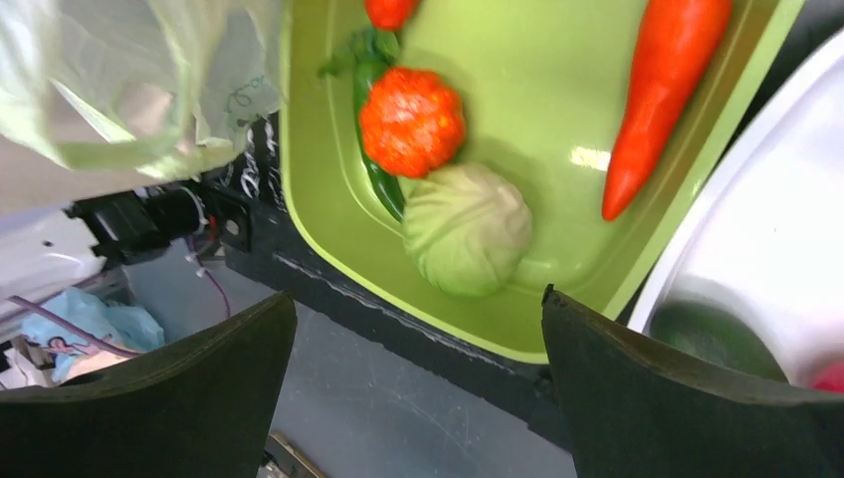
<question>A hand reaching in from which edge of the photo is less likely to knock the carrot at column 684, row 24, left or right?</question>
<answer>left</answer>
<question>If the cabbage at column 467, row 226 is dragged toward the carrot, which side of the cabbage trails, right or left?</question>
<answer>left</answer>
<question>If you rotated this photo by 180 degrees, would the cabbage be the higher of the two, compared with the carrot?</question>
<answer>yes</answer>
